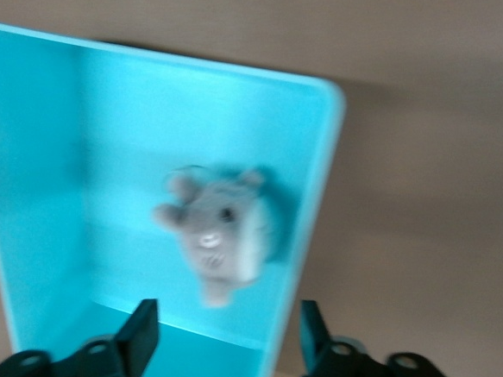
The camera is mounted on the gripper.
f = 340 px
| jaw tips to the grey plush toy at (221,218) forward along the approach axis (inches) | 4 |
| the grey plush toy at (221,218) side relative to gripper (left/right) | left |
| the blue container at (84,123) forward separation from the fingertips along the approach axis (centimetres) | 17 |
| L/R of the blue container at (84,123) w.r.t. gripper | left |
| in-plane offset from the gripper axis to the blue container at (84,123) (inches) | left by 6, up by 5 |
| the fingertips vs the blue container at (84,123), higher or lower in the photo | lower |
